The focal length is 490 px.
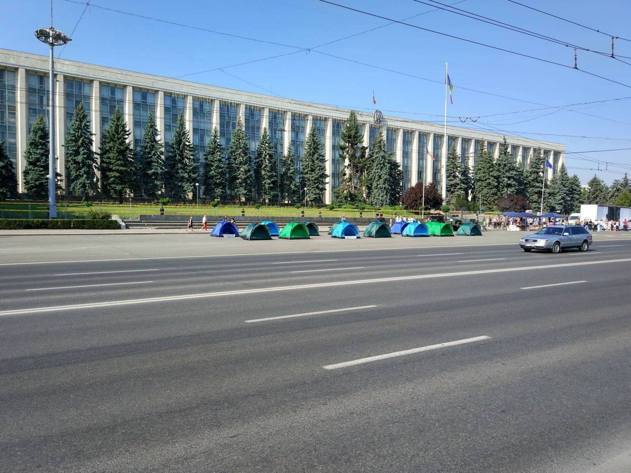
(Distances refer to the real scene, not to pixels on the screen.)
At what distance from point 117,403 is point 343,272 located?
11.0 m

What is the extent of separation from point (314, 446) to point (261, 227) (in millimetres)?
29018

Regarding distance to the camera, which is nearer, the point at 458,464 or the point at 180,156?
the point at 458,464

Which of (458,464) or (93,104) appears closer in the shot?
(458,464)

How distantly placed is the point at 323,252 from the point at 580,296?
562 inches

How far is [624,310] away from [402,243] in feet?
76.0

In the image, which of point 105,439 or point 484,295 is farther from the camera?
point 484,295

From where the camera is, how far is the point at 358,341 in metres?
6.89

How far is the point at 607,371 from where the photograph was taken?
19.3 ft

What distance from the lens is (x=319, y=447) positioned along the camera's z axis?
384 cm

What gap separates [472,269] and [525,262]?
13.8 ft

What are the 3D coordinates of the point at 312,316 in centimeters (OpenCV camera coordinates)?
(-5, 140, 850)

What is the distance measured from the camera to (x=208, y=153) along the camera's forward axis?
7526cm

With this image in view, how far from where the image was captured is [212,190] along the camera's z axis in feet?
250

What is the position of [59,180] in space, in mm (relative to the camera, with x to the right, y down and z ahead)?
(-34236, -7478, 65142)

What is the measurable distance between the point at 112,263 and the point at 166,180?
190 ft

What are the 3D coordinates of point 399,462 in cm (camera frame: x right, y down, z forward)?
(63, 170, 365)

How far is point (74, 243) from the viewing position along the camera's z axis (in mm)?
26067

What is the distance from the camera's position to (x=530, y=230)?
64.2 metres

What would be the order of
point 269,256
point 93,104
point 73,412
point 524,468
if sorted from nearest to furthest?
point 524,468, point 73,412, point 269,256, point 93,104

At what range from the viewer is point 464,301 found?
10.3 meters

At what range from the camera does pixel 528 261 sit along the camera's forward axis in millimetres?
19918

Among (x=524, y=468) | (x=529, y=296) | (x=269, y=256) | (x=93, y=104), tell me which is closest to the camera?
(x=524, y=468)
